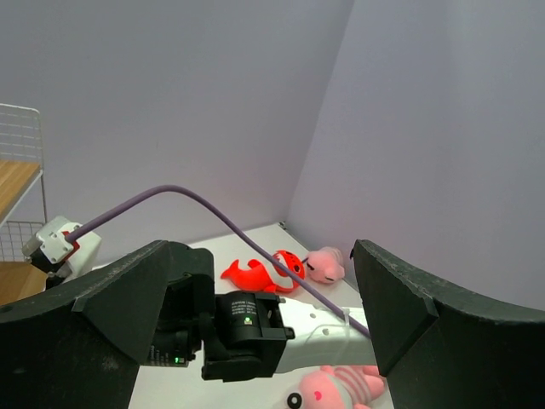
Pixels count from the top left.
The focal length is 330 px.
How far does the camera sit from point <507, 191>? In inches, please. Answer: 29.0 in from the camera.
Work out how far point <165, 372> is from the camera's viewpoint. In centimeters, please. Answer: 64.9 cm.
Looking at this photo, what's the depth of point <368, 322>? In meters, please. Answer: Looks like 0.132 m.
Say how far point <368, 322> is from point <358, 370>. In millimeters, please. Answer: Best guess: 645 mm.
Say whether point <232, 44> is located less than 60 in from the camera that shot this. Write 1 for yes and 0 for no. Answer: 1
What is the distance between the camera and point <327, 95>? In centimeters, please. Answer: It's about 105.4 cm away.
